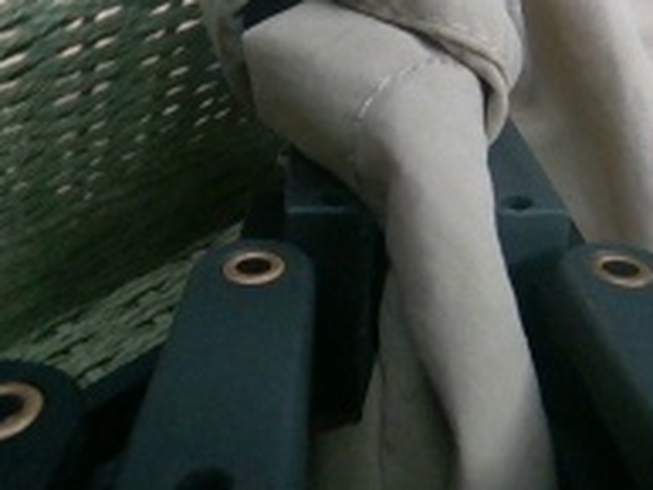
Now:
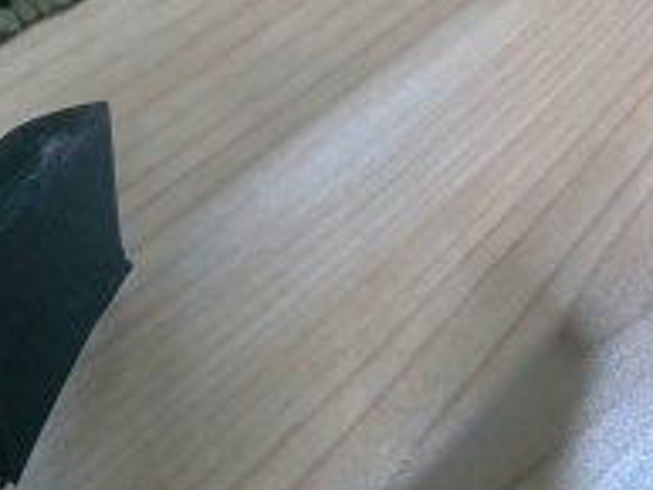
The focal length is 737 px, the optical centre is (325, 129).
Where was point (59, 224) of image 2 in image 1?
on the gripper
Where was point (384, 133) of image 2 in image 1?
out of view
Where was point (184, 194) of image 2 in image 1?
out of view
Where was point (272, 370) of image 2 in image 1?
out of view
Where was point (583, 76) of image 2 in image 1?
out of view
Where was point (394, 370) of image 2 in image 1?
out of view
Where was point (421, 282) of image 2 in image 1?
out of view
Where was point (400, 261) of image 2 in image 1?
out of view
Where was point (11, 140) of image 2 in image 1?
on the gripper
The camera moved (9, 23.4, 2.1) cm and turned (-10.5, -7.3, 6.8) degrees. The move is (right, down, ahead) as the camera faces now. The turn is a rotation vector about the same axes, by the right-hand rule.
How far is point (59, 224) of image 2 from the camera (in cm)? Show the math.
Same point in image 1: it moves with the camera, so can't triangulate
Depth ~ 7.4 cm
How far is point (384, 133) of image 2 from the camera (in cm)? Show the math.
Same point in image 1: out of view, so can't triangulate
Depth ~ 12.4 cm
